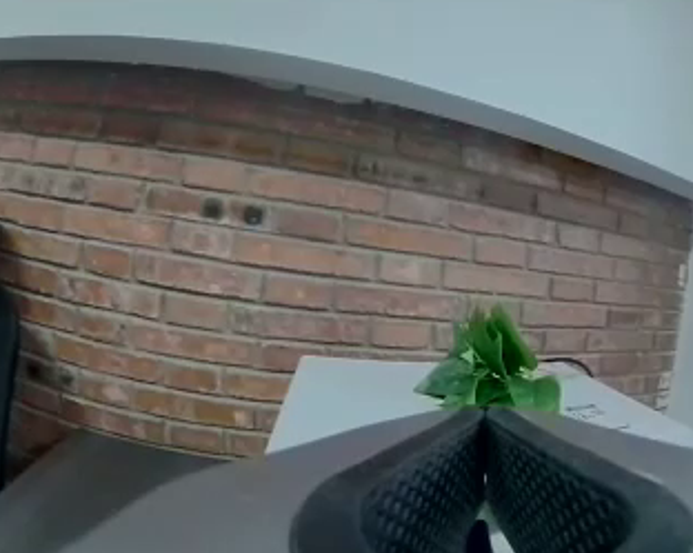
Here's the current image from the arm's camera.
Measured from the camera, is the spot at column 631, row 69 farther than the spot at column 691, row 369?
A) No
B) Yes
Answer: A
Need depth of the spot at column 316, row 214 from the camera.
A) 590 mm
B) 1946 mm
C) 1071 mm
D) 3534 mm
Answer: A
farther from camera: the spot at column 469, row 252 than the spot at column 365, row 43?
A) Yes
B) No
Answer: A
